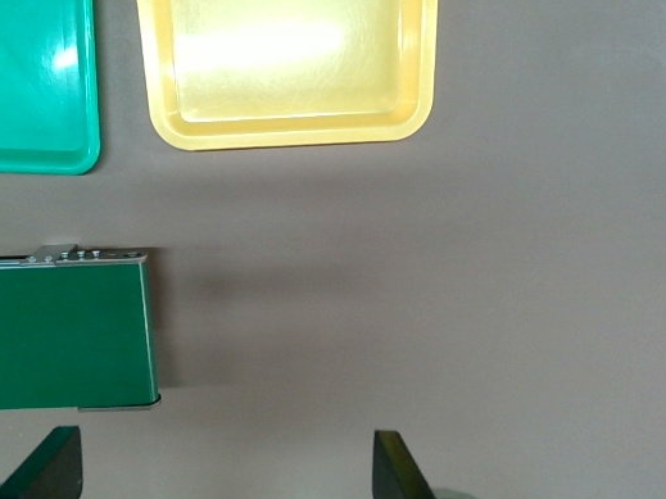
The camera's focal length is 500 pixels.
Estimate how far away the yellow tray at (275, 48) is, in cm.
45.3
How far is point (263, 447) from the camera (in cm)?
60.4
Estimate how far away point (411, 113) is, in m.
0.470
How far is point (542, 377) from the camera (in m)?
0.589
